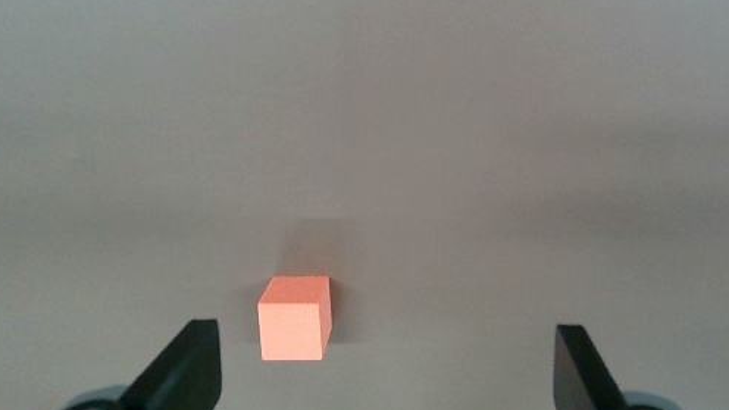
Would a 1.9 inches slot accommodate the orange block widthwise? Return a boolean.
False
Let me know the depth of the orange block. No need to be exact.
Approximately 22 inches
